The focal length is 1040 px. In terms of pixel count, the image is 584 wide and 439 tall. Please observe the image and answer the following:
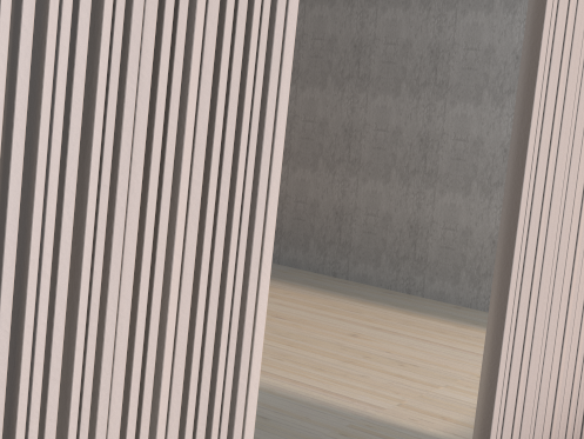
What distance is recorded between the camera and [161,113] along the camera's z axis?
1.26 m

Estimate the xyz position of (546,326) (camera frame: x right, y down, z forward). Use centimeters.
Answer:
(60, 25, 252)

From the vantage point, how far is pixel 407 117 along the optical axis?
6022 millimetres

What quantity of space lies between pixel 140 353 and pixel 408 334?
12.7 ft

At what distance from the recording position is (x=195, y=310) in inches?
54.6

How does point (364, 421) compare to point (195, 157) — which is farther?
point (364, 421)

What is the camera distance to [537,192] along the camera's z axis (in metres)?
2.33

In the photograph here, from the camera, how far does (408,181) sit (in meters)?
6.04

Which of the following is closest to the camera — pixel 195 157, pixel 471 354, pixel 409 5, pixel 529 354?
pixel 195 157

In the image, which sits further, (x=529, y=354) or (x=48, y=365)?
(x=529, y=354)

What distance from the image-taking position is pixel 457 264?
5.90 m

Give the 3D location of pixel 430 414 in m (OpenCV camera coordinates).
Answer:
(0.50, 0.71, 3.86)

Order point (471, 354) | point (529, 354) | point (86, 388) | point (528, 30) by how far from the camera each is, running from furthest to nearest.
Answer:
point (471, 354) → point (529, 354) → point (528, 30) → point (86, 388)

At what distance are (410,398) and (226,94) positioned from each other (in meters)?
2.83

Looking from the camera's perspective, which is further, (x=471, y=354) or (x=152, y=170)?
(x=471, y=354)

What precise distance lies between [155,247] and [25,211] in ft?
0.70

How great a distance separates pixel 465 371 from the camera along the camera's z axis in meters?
4.52

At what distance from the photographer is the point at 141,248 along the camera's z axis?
50.3 inches

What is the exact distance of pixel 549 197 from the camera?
2404mm

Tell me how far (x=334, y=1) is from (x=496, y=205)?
5.15ft

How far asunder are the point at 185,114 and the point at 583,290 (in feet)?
5.52

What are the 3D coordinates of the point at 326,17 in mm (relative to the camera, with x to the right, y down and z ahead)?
(204, -1219, 6286)

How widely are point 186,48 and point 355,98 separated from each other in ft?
16.3
